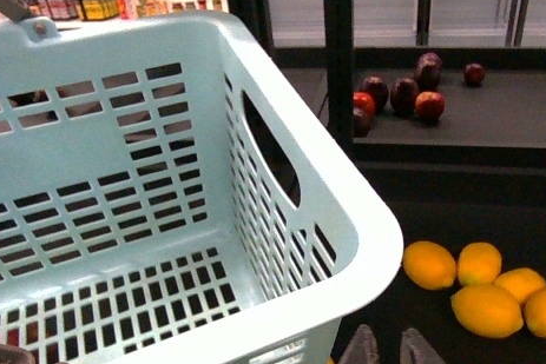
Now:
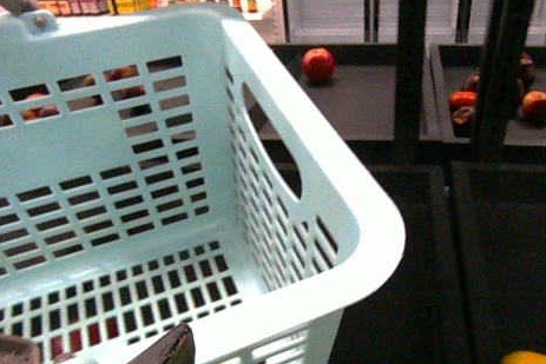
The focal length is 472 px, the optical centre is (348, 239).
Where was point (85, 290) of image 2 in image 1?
[82, 297]
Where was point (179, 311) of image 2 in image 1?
[176, 318]
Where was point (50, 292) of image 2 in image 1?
[46, 299]
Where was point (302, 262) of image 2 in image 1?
[300, 270]
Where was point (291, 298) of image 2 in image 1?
[290, 307]
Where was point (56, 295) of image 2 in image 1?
[52, 301]
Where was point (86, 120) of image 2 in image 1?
[85, 127]
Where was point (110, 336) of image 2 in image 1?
[106, 343]
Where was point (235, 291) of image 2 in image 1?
[232, 299]
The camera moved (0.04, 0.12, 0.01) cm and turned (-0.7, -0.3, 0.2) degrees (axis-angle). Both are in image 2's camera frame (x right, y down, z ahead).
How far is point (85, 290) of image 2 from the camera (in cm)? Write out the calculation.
Same point in image 1: (82, 297)
Lens distortion: small
Corrected for the turn = (82, 297) rotated by (0.7, 0.3, -0.2) degrees = (86, 292)
Disparity in y = 292 - 290 = 2 px, too small to triangulate
Estimated depth ≈ 40.1 cm
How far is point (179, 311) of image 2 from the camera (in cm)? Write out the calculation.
Same point in image 1: (176, 318)
Lens distortion: small
Corrected for the turn = (176, 318) rotated by (0.7, 0.3, -0.2) degrees = (179, 313)
Disparity in y = 313 - 311 = 2 px, too small to triangulate
Estimated depth ≈ 38.3 cm
